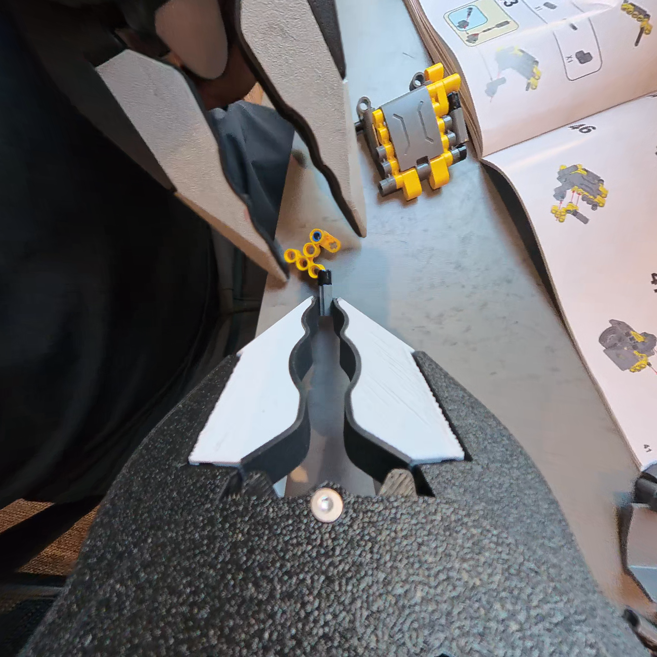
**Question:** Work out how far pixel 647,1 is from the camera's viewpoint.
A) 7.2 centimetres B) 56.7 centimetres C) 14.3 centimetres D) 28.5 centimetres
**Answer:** C

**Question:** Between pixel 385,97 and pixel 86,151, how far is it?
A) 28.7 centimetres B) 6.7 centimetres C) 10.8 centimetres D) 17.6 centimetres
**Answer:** D

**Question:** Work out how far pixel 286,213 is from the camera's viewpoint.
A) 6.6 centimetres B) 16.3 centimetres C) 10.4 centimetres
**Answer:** B

